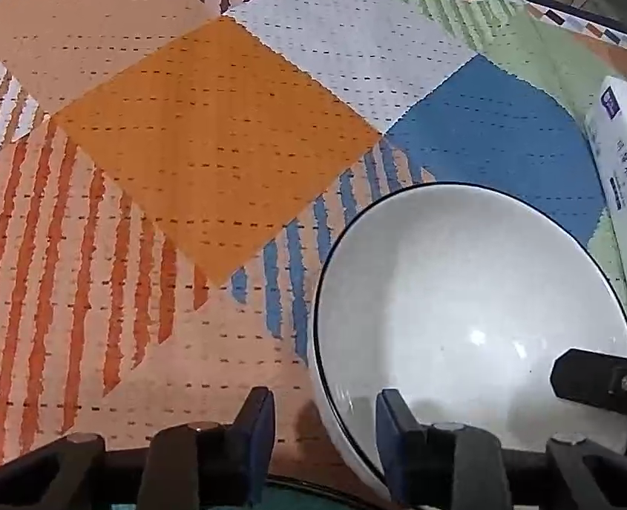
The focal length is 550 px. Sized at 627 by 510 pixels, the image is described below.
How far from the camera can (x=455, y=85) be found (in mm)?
318

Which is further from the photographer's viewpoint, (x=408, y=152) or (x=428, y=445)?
(x=408, y=152)

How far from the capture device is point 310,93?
28.8 cm

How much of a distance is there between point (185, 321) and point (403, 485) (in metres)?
0.129

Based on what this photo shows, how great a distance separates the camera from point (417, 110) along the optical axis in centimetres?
29.9

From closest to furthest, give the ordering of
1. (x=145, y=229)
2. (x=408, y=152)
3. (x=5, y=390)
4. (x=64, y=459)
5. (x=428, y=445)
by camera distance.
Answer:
(x=64, y=459) → (x=428, y=445) → (x=5, y=390) → (x=145, y=229) → (x=408, y=152)

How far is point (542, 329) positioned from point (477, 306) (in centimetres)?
2.7

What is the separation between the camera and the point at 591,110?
0.314 m

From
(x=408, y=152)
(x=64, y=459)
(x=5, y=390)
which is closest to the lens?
(x=64, y=459)

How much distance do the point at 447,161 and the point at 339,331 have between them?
0.148 m

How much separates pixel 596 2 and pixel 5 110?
1.142 metres

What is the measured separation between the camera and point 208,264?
0.225 metres

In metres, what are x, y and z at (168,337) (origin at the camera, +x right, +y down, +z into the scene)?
(-0.055, 0.031, 0.205)

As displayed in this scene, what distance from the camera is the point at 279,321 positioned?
0.717ft

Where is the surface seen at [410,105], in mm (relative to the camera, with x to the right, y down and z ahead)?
(54, -84, 300)

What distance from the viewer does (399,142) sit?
0.283 metres

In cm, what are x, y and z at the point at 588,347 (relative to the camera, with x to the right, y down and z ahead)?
(10.1, 3.3, 18.3)

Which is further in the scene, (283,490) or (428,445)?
(283,490)

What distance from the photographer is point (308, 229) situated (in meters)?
0.243

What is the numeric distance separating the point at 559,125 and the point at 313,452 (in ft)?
0.833

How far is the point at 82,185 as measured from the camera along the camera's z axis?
0.230 m

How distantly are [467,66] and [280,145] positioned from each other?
0.488ft

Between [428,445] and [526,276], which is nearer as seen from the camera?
[428,445]
